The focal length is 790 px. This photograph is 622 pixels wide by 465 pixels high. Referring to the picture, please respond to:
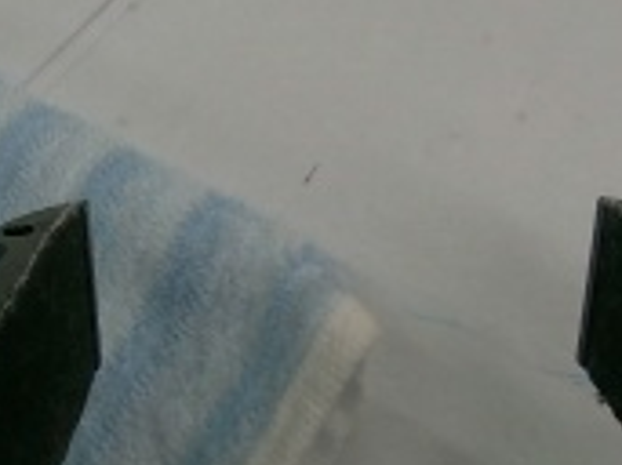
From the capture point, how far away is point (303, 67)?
0.15m

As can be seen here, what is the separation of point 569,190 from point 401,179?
0.03 m

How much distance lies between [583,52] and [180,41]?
0.259 ft

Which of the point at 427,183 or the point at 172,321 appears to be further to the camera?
the point at 427,183

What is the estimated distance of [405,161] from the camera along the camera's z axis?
0.472ft

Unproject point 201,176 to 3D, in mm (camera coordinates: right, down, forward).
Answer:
(-20, -10, 144)

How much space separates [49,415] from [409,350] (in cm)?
6.4

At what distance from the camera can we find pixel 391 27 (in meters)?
0.16

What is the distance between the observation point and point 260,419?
11.9 centimetres

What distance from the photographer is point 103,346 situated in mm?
108

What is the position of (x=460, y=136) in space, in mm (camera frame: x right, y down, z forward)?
(27, -18, 146)

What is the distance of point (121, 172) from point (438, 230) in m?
0.06

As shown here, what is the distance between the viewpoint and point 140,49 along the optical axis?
0.519 feet

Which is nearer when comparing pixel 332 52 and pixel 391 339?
pixel 391 339

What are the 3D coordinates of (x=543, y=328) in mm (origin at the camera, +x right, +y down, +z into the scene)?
(37, 15, 129)

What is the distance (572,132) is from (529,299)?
0.114 ft

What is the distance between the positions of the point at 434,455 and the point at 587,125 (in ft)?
0.22

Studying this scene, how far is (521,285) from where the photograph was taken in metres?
0.13

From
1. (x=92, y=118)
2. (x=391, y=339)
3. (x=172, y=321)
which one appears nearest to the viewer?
(x=172, y=321)

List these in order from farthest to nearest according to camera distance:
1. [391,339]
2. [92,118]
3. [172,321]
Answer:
1. [92,118]
2. [391,339]
3. [172,321]

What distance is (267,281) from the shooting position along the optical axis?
0.352 feet

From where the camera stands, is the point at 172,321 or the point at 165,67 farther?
the point at 165,67

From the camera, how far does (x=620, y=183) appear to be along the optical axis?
0.14m
